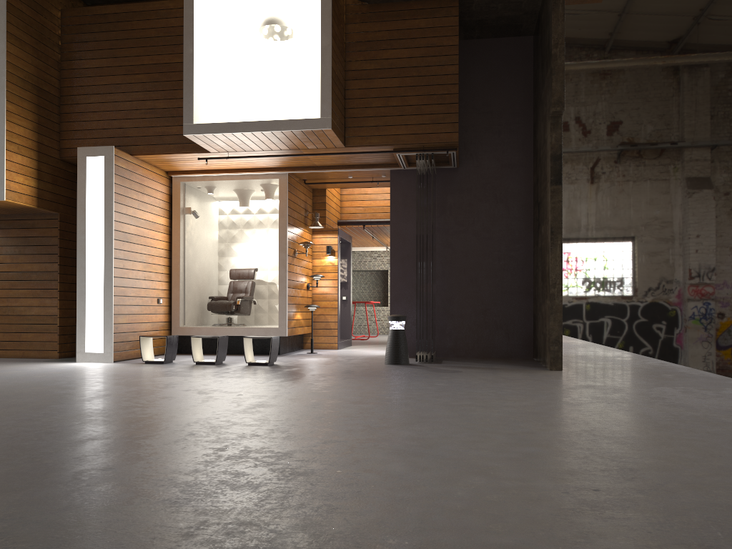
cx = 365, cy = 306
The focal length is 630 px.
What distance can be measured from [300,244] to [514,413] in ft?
22.6

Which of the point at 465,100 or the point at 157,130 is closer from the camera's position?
the point at 157,130

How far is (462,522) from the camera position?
7.39ft

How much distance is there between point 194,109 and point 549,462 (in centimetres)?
700

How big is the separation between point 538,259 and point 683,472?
6503mm

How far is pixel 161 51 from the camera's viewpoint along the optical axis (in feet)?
30.9

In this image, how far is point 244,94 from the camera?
32.9 ft

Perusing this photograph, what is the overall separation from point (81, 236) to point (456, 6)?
20.3 ft

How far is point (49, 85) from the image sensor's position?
9434mm

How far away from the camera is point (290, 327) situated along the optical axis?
10.6 m

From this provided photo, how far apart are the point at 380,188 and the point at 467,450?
1044 cm

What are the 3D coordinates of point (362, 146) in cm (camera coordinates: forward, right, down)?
(895, -5, -225)

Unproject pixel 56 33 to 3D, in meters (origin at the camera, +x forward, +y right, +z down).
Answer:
(9.60, -4.69, -4.14)

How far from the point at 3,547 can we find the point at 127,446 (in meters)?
1.50

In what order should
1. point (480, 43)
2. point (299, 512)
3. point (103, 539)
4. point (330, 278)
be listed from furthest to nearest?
point (330, 278) > point (480, 43) > point (299, 512) > point (103, 539)

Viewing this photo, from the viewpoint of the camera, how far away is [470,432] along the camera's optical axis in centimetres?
390

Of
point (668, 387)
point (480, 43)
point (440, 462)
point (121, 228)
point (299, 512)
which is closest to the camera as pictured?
point (299, 512)

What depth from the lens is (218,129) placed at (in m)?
8.29

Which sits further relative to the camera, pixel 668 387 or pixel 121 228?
pixel 121 228

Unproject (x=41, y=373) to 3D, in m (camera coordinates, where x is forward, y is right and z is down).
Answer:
(7.47, -3.83, 0.79)

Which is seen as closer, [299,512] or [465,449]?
[299,512]

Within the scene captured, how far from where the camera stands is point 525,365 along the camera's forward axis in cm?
867

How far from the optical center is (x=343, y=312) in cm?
1331
